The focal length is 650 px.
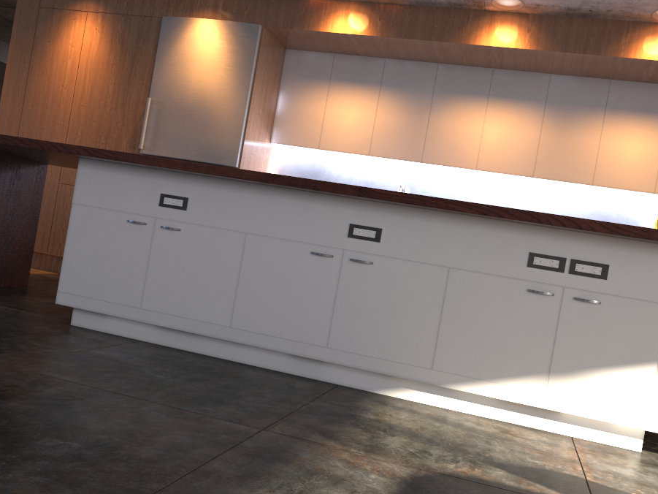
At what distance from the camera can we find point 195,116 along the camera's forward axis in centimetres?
569

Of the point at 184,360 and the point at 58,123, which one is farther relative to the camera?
the point at 58,123

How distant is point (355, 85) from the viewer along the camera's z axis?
19.5 ft

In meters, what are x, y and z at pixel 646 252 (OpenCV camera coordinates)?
(1.38, 0.02, 2.75)

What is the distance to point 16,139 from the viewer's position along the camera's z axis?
3.56 m

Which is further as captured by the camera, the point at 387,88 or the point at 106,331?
the point at 387,88

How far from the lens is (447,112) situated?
18.6 ft

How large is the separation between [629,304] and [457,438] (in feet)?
3.22

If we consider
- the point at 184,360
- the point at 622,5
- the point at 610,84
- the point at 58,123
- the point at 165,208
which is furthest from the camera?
the point at 58,123

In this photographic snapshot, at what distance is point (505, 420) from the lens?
9.62 ft

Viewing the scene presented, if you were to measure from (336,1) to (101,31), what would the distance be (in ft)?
7.36

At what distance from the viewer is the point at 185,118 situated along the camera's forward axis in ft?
18.8

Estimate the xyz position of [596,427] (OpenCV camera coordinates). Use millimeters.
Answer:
(1194, 807, 2821)

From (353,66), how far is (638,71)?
2418 mm

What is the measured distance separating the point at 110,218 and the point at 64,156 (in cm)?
50

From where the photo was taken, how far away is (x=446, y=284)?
2986 millimetres

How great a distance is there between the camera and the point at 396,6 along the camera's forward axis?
5.30 metres

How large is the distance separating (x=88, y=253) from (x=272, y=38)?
308 cm

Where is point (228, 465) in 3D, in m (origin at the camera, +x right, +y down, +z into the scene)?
(-0.28, 0.62, 1.83)

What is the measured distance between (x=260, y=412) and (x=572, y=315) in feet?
4.68

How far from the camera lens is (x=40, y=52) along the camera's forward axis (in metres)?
6.26

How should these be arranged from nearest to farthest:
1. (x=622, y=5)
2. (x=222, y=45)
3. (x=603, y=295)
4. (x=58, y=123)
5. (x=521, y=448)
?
(x=521, y=448) < (x=603, y=295) < (x=622, y=5) < (x=222, y=45) < (x=58, y=123)

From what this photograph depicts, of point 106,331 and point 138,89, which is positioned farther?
point 138,89
